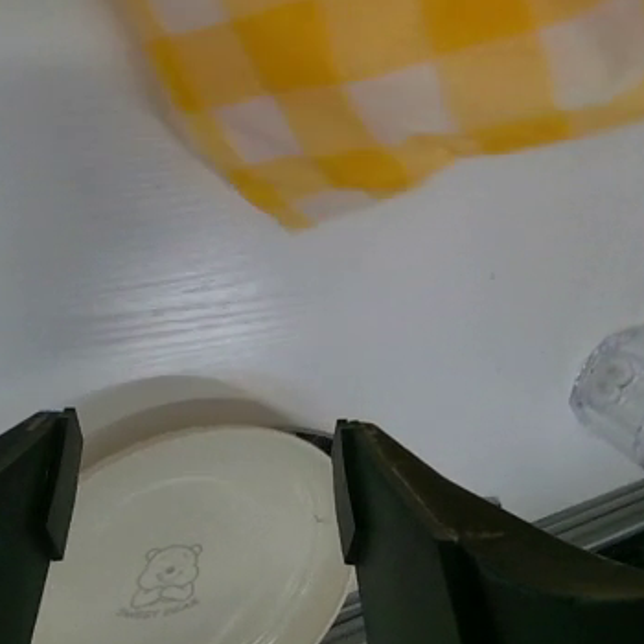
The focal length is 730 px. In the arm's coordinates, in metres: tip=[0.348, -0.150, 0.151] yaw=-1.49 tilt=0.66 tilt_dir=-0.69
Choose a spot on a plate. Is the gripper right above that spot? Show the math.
Plate: at (199, 584)
Spot straight below the gripper: (35, 259)
Offset right in the picture ≈ 0.065 m
Offset up in the picture ≈ -0.183 m
Picture right, in the arm's axes = (cos(yaw), sin(yaw)) = (cos(-1.49), sin(-1.49)) = (0.081, -0.997)
Picture up, in the arm's axes = (-sin(yaw), cos(yaw)) = (0.997, 0.081)
Move = offset right × picture right + offset up × picture up = 0.065 × (0.081, -0.997) + (-0.183) × (0.997, 0.081) = (-0.177, -0.080) m
Target = tip + move = (0.348, -0.150) + (-0.177, -0.080) = (0.171, -0.230) m
Length of the move = √((-0.177)² + (-0.080)²) = 0.194 m
Lined up (within 0.02 m)? 0.194 ≥ 0.02, so no
